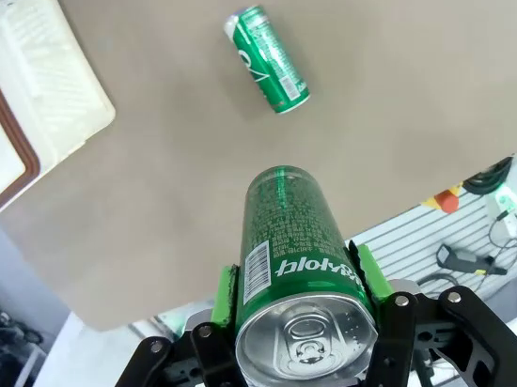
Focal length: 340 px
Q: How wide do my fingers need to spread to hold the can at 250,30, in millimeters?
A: approx. 49 mm
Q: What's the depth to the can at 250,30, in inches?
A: approx. 14.2 in
